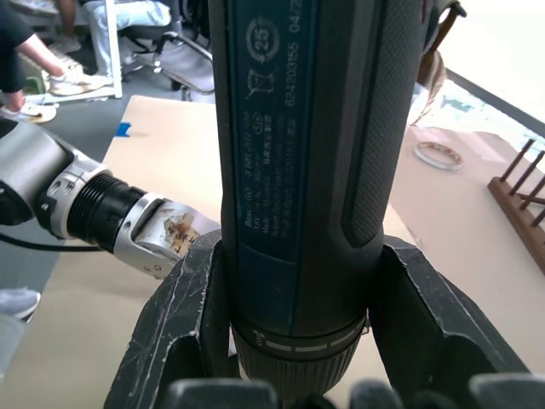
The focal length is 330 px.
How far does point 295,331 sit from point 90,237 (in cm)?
25.3

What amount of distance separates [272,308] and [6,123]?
30.2 cm

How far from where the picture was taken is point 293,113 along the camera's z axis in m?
0.055

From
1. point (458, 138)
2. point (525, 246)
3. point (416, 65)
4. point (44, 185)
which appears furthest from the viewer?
point (458, 138)

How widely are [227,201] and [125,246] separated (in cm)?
23.2

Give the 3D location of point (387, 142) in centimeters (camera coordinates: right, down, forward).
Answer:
(2.0, -1.1, 6.0)

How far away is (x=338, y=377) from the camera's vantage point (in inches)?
3.58

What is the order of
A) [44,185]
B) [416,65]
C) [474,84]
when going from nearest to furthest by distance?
[416,65] → [44,185] → [474,84]

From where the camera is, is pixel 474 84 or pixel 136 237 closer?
pixel 136 237

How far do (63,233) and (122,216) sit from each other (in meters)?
0.055

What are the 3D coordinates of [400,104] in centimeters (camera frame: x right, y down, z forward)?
(2.2, -1.7, 5.9)

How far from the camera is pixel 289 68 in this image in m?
0.054

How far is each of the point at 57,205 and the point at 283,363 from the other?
258 millimetres

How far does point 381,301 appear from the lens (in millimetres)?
79

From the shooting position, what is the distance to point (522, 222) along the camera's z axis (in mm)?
474

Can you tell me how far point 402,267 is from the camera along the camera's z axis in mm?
71

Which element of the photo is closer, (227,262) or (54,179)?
(227,262)

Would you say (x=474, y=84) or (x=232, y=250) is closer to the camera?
(x=232, y=250)

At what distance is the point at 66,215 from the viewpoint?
0.880 feet

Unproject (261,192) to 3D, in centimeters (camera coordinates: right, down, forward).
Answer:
(-0.3, -0.2, 6.2)

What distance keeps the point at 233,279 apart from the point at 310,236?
0.024 metres

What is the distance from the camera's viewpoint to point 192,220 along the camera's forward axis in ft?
0.934

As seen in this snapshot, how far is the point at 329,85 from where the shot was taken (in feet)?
0.174
